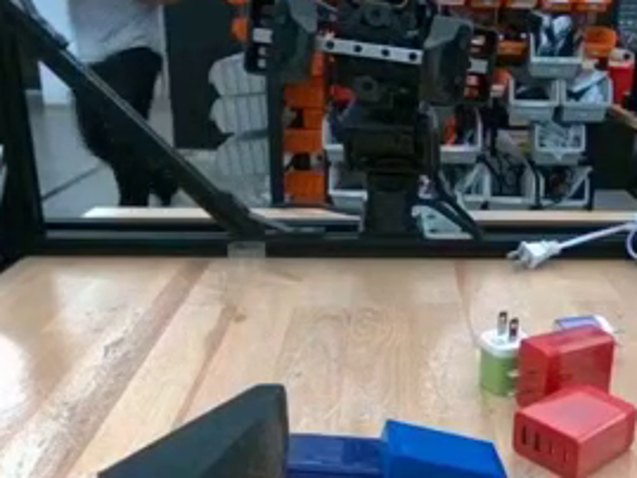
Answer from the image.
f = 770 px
The width of the red block at <576, 429> is 57 mm.
The Euclidean distance from the dark blue block at <451, 460> to the red block at <576, 429> measures 74 mm.
Along the camera's viewing axis, the dark blue block at <451, 460> is 384 mm out.
